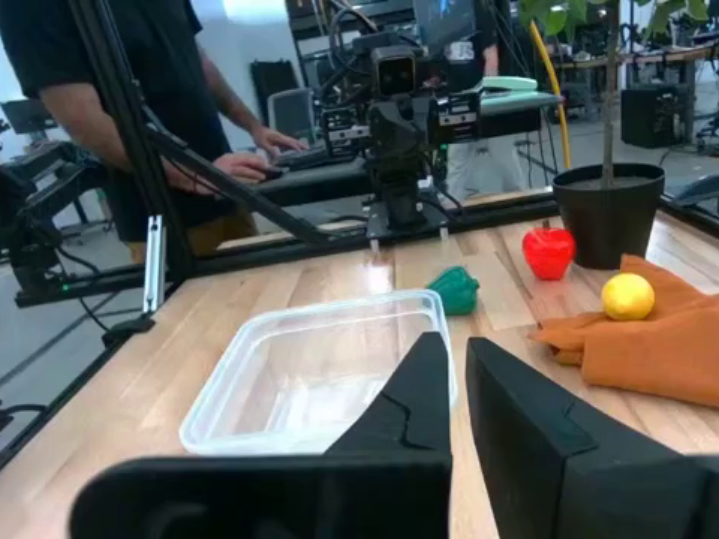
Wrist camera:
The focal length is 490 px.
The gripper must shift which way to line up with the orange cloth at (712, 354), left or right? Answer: Right
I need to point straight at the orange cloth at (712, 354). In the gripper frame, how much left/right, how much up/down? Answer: Right 20.1 centimeters, down 11.1 centimeters
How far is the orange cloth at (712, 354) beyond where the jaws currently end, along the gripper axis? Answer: 19.5 centimeters
